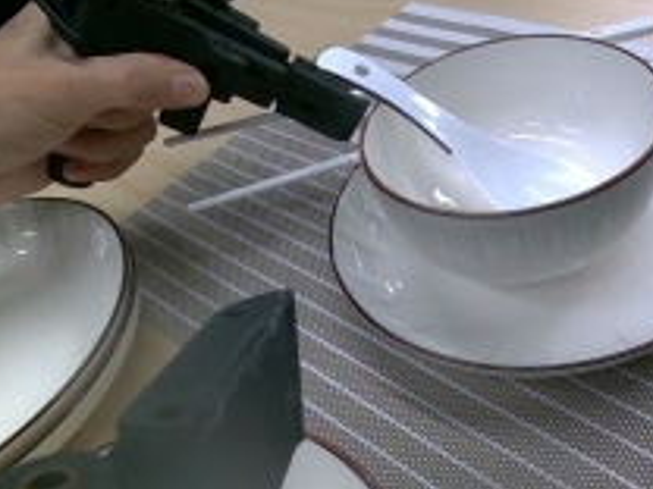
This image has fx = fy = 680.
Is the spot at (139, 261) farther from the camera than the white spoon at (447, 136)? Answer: yes
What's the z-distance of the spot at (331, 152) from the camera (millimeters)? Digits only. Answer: 403
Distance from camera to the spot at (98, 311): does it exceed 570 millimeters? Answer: no
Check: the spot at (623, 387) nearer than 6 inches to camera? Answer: no
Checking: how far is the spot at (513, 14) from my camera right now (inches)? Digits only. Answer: 18.0
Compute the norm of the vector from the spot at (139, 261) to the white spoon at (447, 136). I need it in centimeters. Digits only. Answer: 18.9
